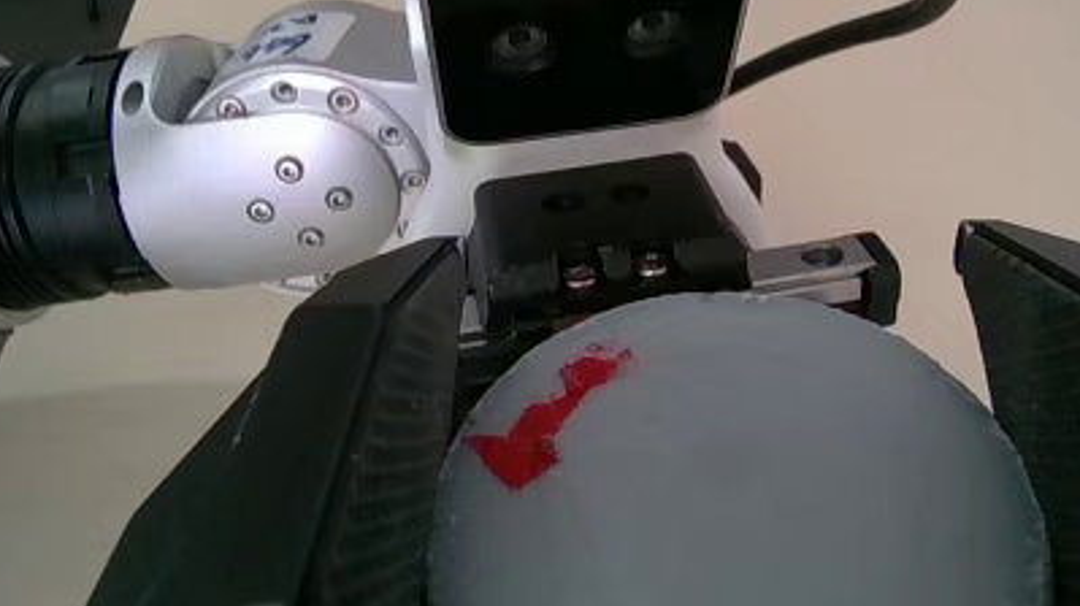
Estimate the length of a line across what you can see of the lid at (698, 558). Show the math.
Actual size ≈ 4.5 cm
Opposite edges: (431, 558), (1048, 558)
Size in pixels = 1048 - 431 = 617 px
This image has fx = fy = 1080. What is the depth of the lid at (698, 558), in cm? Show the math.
Depth = focal length * actual size / size in pixels = 1080 * 4.5 / 617 = 7.9 cm
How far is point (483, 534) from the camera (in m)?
0.08
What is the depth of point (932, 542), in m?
0.08
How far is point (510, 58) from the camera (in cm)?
14.1
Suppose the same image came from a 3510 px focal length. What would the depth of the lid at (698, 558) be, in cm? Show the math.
Depth = focal length * actual size / size in pixels = 3510 * 4.5 / 617 = 25.6 cm
